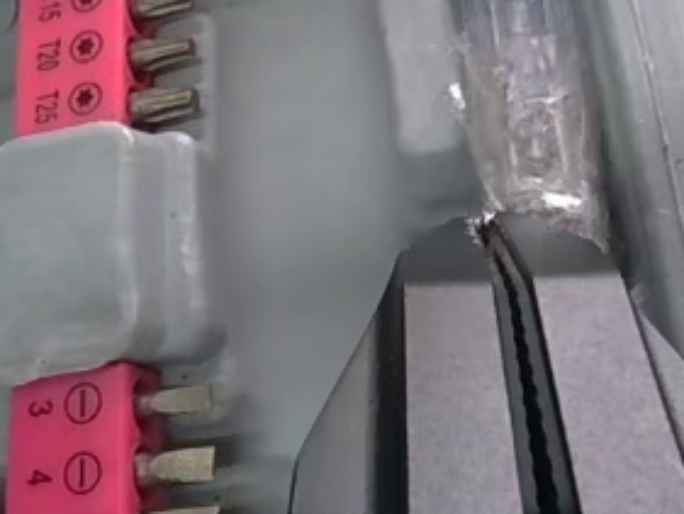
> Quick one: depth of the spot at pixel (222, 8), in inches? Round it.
I'd say 5 in.
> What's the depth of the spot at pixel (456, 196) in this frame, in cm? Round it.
I'd estimate 12 cm.
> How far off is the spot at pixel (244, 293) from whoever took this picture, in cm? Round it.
Depth: 12 cm.
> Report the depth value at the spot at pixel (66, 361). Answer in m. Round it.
The depth is 0.12 m.
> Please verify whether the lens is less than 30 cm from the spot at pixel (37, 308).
yes
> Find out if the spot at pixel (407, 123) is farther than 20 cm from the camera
no
